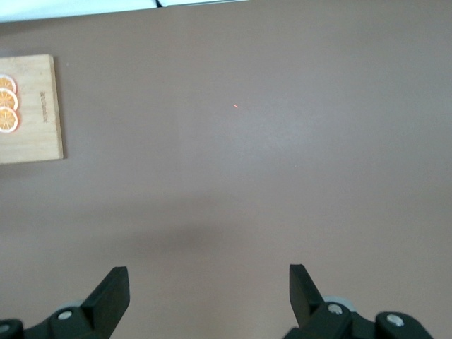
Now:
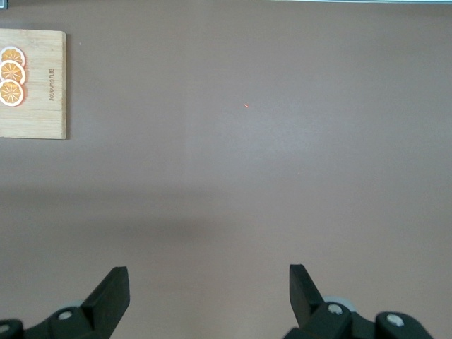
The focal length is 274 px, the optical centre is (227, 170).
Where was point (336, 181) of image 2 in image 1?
[333, 170]
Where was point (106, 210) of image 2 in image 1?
[110, 223]
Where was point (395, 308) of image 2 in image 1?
[408, 290]
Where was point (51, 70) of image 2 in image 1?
[42, 94]
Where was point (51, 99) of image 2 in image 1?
[45, 121]
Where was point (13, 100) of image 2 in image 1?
[8, 127]
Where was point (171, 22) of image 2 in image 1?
[153, 33]
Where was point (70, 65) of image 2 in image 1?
[60, 86]
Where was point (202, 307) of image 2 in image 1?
[215, 310]
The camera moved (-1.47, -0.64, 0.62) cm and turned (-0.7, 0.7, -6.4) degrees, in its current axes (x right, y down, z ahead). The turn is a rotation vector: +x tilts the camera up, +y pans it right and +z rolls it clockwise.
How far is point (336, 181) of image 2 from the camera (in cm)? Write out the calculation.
Same point in image 1: (333, 170)
Lens distortion: small
With the camera's turn undone = (333, 170) rotated by (0.7, -0.7, 6.4) degrees = (329, 178)
Shift in x = 329 - 336 = -7 px, too small to triangulate
Depth ~ 63.3 cm
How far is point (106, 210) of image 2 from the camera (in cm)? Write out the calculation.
Same point in image 1: (110, 223)
Lens distortion: small
With the camera's turn undone = (110, 223) rotated by (0.7, -0.7, 6.4) degrees = (101, 206)
Shift in x = 101 - 106 = -5 px, too small to triangulate
Depth ~ 63.8 cm
